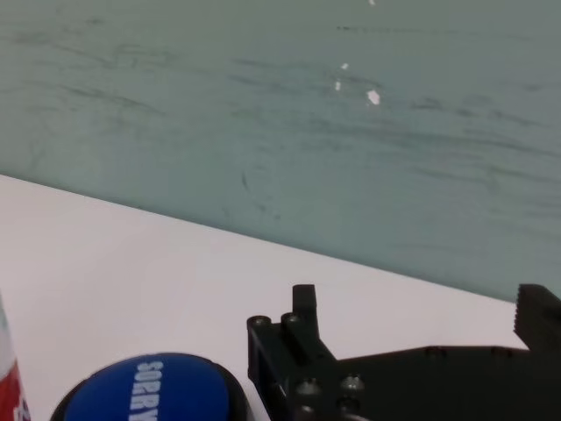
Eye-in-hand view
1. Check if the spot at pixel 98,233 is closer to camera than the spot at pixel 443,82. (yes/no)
no
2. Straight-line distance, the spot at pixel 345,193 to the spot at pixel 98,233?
The spot at pixel 98,233 lies at a distance from the spot at pixel 345,193 of about 21.1 cm.
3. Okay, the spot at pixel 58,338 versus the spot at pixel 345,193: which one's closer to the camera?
Between the spot at pixel 58,338 and the spot at pixel 345,193, the one closer to the camera is the spot at pixel 58,338.
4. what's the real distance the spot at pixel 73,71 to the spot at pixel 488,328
distance from the spot at pixel 73,71 to the spot at pixel 488,328 is roughly 40.1 cm
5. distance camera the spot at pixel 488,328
By my estimate, the spot at pixel 488,328 is 32.4 cm from the camera.
